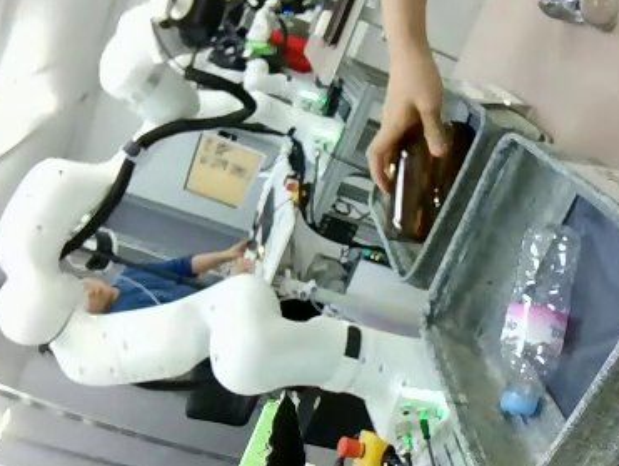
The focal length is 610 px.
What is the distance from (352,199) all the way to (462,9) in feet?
5.334

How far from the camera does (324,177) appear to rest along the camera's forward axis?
226.1 cm

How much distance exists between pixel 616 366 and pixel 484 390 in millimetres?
235

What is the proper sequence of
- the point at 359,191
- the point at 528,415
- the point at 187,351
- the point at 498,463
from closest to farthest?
1. the point at 498,463
2. the point at 528,415
3. the point at 187,351
4. the point at 359,191

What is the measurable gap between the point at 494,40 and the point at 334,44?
56.51 inches

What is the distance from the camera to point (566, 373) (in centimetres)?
47.9

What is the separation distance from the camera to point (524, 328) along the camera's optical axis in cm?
52.1

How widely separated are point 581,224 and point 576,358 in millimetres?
125

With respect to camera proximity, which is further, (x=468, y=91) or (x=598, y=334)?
(x=468, y=91)

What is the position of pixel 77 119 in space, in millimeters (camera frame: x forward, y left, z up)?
(5146, 2088, 1010)

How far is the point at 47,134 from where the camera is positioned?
4.383 m

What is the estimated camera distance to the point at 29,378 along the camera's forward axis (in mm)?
3341

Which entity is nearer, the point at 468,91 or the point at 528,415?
the point at 528,415

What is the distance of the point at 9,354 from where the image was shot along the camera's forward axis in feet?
11.219

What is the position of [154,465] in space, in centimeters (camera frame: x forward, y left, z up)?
(323.8, 89.6, -131.9)

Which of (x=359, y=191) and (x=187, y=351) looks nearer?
(x=187, y=351)

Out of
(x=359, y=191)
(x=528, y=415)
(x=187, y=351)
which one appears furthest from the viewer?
(x=359, y=191)

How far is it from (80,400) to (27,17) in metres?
2.321

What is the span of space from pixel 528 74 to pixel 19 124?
3.884 m

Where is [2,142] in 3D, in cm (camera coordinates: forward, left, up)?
(359.5, 200.0, 57.8)

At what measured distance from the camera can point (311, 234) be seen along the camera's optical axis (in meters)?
2.562

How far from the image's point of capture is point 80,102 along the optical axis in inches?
198.24

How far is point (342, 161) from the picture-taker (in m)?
2.242
